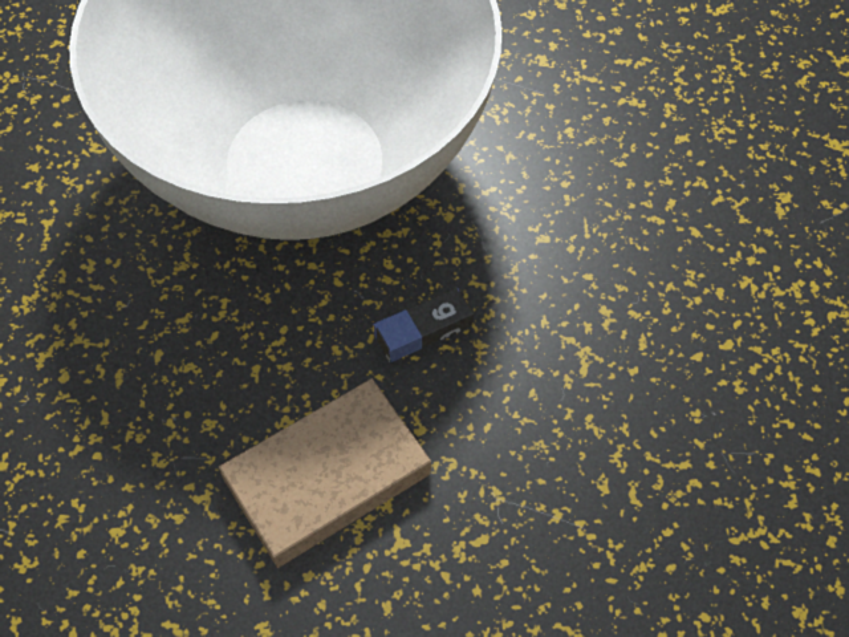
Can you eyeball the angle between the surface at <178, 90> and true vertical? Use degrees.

approximately 37°

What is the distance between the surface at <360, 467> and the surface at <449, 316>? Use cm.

approximately 10 centimeters

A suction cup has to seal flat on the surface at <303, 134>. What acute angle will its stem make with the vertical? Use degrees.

approximately 0°

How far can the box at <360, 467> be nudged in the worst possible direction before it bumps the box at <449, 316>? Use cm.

approximately 2 centimeters

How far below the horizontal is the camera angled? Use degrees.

approximately 60°

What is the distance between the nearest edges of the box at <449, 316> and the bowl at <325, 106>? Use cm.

approximately 5 centimeters

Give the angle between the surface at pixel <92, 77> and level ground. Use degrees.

approximately 76°

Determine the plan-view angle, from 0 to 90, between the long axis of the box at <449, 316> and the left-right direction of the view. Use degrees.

approximately 27°

